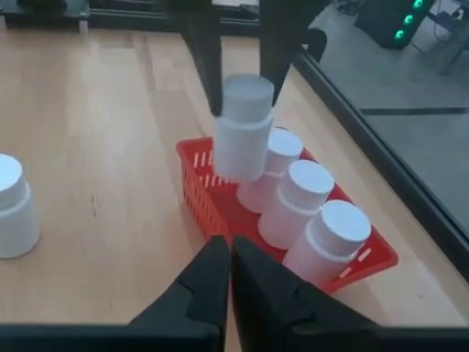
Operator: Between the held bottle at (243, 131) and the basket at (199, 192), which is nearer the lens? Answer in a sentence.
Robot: Looking at the basket at (199, 192) and the held bottle at (243, 131), what sits nearer the lens is the held bottle.
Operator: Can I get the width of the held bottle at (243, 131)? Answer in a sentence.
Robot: To fit around the held bottle at (243, 131), the fingers should spread 39 mm.
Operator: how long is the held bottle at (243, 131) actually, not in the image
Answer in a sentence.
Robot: The longest visible dimension of the held bottle at (243, 131) is 77 mm.
